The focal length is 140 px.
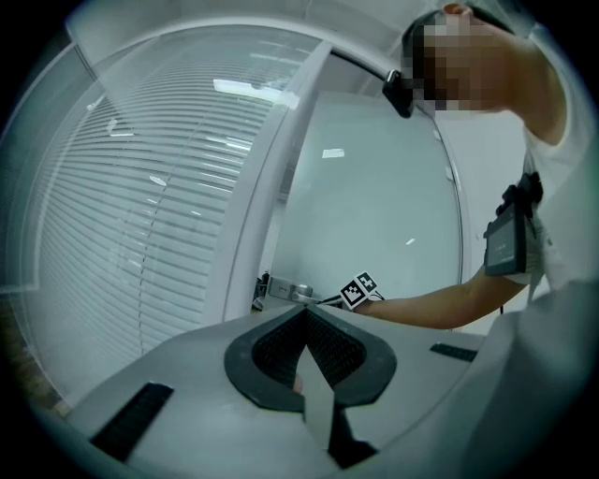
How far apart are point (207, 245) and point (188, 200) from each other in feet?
0.324

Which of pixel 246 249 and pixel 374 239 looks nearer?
pixel 246 249

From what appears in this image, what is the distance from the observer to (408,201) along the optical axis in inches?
19.13

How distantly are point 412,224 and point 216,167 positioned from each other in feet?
2.123

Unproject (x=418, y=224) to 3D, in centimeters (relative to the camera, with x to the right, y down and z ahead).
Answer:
(45.9, -5.5, 45.4)

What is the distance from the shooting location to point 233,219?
23.3 cm

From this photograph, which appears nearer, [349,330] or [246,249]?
[349,330]

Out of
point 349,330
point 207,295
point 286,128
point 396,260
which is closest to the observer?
point 349,330

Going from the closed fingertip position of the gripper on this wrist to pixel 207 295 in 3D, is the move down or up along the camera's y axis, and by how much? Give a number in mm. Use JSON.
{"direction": "down", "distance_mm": 47}

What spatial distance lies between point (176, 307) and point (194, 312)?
41 mm

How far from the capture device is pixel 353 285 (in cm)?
34.6

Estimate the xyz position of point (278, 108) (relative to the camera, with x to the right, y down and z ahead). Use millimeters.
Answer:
(-56, -332, 282)

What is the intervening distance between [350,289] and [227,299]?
29.1 cm

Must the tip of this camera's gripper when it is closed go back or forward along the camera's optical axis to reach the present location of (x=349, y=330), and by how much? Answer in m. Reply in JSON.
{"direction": "back", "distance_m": 0.042}

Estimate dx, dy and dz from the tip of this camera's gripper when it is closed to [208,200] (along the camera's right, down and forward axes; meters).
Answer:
(-0.180, -0.124, 0.122)

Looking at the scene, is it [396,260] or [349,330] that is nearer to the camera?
[349,330]

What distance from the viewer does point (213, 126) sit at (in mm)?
245

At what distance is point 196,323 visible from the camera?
209 millimetres

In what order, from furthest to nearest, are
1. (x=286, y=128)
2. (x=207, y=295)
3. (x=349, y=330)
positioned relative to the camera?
(x=286, y=128) > (x=207, y=295) > (x=349, y=330)

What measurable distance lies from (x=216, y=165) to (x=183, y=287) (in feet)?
0.806

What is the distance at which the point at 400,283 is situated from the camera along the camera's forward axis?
1.457ft

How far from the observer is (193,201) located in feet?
0.745

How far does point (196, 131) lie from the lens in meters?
0.235

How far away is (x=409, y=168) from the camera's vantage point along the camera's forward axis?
1.655ft

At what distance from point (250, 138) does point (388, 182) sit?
56.1 centimetres

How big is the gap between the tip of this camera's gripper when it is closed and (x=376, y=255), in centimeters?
47.8

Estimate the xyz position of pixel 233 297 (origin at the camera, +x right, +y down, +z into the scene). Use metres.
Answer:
(-0.119, 0.104, 0.226)
